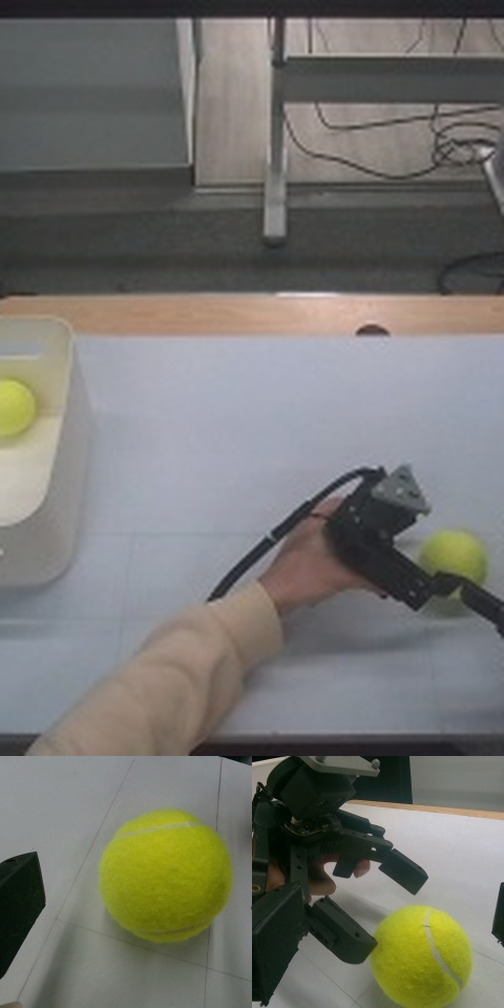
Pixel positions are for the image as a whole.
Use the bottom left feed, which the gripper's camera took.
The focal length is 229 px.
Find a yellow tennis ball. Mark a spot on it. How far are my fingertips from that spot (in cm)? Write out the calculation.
Where the fingertips would meet: at (144, 872), depth ≈ 10.8 cm
Yellow tennis ball: at (166, 875), depth ≈ 8.9 cm
Ahead = object depth − fingertip depth = 8.9 − 10.8 = -1.9 cm
Right of the fingertips ≈ 0.8 cm
Down from the fingertips ≈ 0.2 cm
Distance = √(ahead² + right² + down²) = √((-1.9)² + 0.8² + 0.2²) = 2.1 cm
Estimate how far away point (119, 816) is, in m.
0.188
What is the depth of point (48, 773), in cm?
20.2
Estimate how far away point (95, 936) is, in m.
0.131
